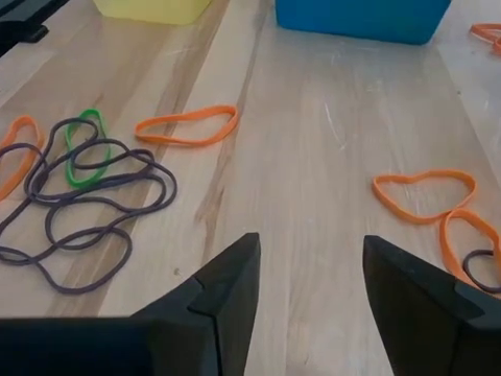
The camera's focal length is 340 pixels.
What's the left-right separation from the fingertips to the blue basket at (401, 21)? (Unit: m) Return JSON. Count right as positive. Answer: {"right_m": 0.111}
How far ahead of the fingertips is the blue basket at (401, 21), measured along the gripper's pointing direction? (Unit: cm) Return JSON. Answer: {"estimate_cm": 28.3}
